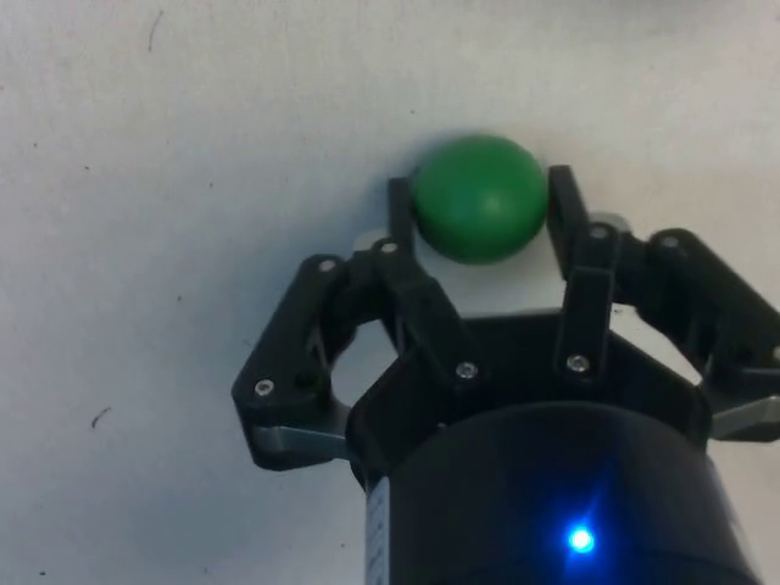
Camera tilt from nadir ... 39°
